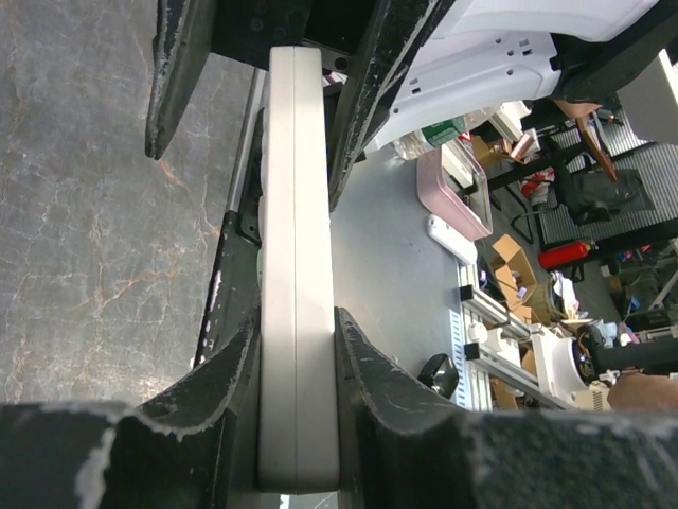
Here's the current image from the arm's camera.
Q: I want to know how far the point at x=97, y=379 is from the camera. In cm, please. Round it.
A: Roughly 35 centimeters from the viewpoint.
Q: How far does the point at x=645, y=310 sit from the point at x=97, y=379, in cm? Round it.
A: ~624 centimeters
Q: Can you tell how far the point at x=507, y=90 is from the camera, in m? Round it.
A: Looks like 0.45 meters.
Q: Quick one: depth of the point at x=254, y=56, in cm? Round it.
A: The point at x=254, y=56 sits about 20 centimeters away.
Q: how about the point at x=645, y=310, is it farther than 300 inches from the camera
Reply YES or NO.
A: NO
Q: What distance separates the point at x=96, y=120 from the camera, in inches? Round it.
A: That's 16 inches.
